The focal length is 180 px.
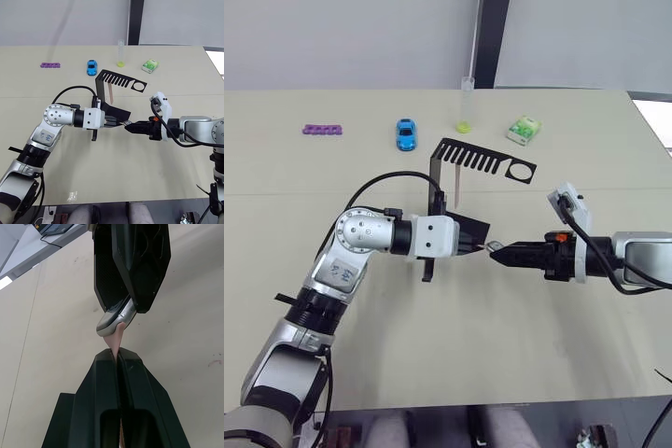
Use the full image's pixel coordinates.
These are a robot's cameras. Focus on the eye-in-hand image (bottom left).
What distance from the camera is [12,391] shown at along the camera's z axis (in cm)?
26.1

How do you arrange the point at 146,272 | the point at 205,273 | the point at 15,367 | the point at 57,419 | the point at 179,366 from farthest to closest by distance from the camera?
the point at 15,367, the point at 205,273, the point at 179,366, the point at 146,272, the point at 57,419

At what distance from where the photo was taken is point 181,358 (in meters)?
0.177

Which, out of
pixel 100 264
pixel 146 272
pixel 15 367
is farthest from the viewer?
pixel 15 367

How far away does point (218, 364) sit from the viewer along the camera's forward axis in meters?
0.159

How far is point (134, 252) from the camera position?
3.27 inches

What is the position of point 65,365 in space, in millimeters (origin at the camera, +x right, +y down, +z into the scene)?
(-62, 40, 242)

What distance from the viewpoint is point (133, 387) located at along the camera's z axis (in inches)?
2.59

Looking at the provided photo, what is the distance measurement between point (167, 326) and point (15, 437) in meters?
0.216

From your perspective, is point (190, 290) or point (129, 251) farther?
point (190, 290)

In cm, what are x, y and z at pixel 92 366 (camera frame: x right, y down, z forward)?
(-0.8, 1.3, 7.6)

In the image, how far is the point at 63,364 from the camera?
246 millimetres

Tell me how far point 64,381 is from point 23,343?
0.511 ft

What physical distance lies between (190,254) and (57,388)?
250mm

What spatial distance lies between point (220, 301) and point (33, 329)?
0.306 meters

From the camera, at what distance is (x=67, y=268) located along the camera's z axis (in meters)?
0.451

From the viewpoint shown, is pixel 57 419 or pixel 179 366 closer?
pixel 57 419

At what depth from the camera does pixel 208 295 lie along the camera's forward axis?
0.672 ft

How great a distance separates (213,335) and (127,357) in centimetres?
13.1

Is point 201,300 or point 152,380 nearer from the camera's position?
point 152,380

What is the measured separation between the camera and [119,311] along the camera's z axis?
9.1 centimetres

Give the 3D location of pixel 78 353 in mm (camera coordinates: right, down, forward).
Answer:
(-46, 24, 245)

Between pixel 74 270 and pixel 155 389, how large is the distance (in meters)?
0.408
